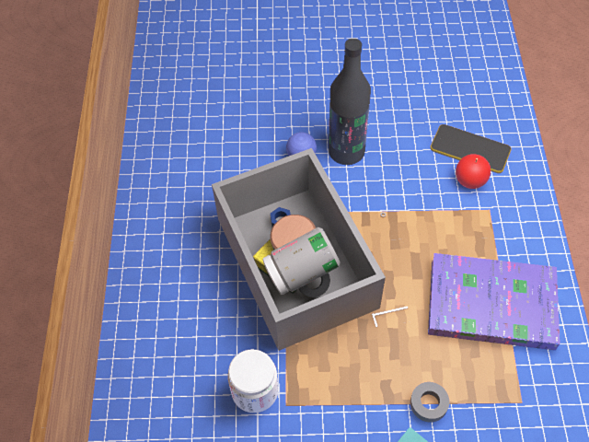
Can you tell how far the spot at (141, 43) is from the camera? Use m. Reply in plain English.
It's about 1.76 meters away.

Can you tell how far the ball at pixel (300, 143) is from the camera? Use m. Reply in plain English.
It's about 1.52 meters away.

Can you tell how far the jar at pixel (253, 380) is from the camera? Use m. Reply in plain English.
It's about 1.22 meters away.

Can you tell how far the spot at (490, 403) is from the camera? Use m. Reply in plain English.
It's about 1.29 meters away.

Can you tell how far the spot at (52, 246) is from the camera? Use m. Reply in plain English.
It's about 2.52 meters away.

